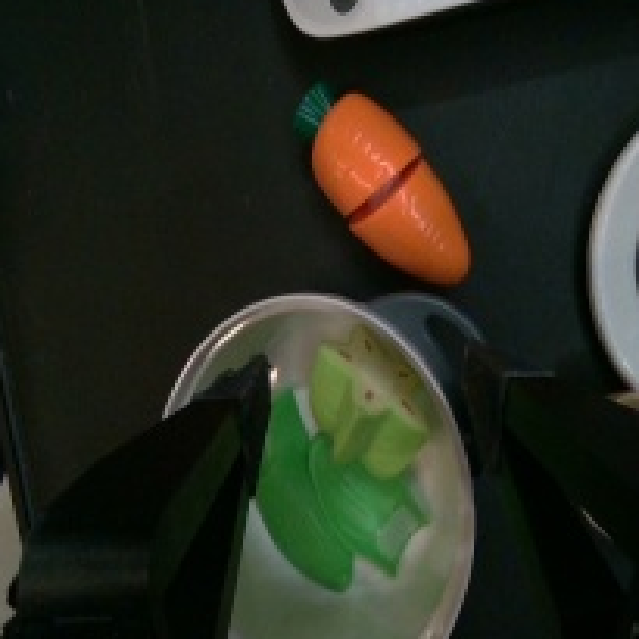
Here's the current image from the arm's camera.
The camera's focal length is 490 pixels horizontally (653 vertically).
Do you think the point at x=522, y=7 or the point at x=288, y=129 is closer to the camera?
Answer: The point at x=522, y=7.
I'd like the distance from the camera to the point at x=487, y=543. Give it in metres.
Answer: 0.253 m.
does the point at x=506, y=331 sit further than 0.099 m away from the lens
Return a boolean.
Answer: True
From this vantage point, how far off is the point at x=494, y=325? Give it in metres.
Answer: 0.236 m.
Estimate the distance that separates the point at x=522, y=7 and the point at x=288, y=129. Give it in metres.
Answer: 0.122 m.
